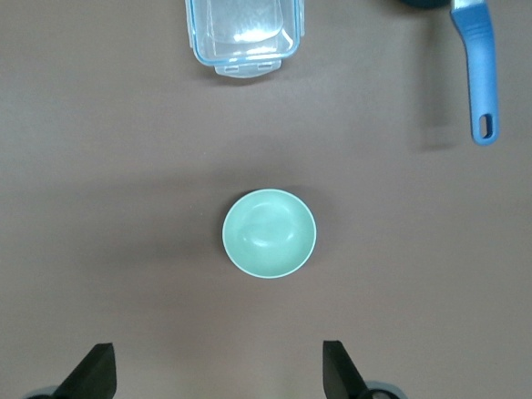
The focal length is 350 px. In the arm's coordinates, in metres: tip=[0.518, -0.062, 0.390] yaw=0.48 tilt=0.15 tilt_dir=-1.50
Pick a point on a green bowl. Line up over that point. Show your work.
Green bowl: at (270, 227)
Going straight down, the gripper lands at: (246, 199)
Error right in the image ≈ 0.034 m
Error up in the image ≈ -0.048 m
Image right, in the arm's axes = (cos(yaw), sin(yaw)) = (cos(0.48), sin(0.48)) = (0.887, 0.462)
Image up, in the arm's axes = (-sin(yaw), cos(yaw)) = (-0.462, 0.887)
Move = error right · image right + error up · image up = 0.034 · (0.887, 0.462) + (-0.048) · (-0.462, 0.887) = (0.052, -0.027) m
Goal = tip + move = (0.518, -0.062) + (0.052, -0.027) = (0.570, -0.089) m
Length of the move = √(0.052² + (-0.027)²) = 0.059 m
Lined up before the move (within 0.02 m)? 0.059 ≥ 0.02, so no
